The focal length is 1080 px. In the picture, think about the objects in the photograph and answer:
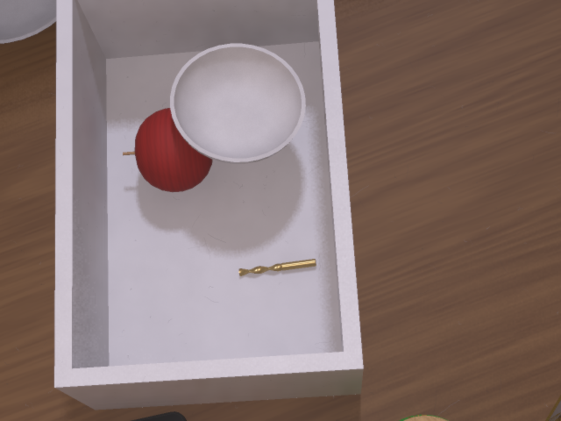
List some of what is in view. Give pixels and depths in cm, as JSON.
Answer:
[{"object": "bowl", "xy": [237, 103], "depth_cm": 82.3}]

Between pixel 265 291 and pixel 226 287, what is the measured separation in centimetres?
3.0

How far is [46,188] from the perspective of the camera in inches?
34.16

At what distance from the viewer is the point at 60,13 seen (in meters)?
0.779

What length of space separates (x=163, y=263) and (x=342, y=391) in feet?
0.563

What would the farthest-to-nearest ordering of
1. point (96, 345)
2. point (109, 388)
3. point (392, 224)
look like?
1. point (392, 224)
2. point (96, 345)
3. point (109, 388)

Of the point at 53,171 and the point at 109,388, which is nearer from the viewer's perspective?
the point at 109,388

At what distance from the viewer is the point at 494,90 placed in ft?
2.855

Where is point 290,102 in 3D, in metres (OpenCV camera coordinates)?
(0.008, -0.081, 0.815)

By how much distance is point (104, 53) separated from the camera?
2.903 ft

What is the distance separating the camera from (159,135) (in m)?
0.803

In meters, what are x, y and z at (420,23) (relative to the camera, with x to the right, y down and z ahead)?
(0.115, -0.153, 0.892)

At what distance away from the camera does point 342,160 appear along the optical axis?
733mm

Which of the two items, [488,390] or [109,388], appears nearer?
[109,388]

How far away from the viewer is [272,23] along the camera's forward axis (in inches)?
33.59

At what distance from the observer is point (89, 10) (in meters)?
0.816

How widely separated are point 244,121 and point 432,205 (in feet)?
0.527

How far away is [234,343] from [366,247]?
126 millimetres
